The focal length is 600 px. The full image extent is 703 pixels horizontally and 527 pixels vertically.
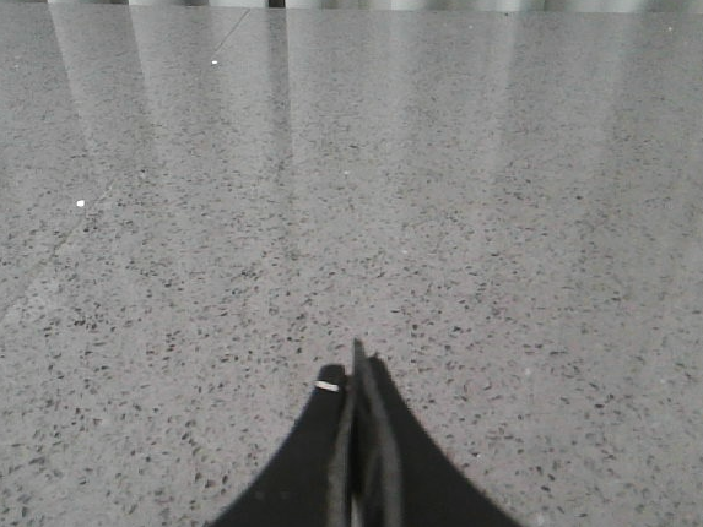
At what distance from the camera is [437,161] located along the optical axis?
0.34 m

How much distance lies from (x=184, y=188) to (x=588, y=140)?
0.23 m

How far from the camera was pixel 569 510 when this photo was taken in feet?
0.53

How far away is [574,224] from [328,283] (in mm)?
122

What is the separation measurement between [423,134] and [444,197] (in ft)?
0.26

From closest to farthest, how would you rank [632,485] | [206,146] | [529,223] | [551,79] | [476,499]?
1. [476,499]
2. [632,485]
3. [529,223]
4. [206,146]
5. [551,79]

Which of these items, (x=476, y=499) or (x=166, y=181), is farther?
(x=166, y=181)

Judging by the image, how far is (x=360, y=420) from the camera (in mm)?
91

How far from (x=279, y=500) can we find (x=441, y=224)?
0.22 meters

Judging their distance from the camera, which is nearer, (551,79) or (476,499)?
(476,499)

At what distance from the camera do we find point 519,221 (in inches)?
11.08

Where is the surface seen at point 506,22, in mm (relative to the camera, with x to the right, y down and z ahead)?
(155, -241, 602)

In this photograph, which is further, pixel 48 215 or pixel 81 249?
pixel 48 215

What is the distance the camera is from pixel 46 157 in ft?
1.09

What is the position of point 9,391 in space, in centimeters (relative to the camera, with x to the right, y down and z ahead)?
(-10.8, 4.0, 19.3)

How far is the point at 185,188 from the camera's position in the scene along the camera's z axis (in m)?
0.31

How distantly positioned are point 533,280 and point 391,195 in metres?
0.09

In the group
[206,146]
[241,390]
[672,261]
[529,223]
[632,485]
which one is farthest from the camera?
[206,146]

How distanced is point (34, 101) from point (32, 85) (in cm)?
3.6

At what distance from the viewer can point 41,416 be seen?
0.18 m

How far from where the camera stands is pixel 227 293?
0.23 metres

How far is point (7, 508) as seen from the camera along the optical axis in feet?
0.52

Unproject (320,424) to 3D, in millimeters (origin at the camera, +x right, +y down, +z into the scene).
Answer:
(-4, 23, 89)
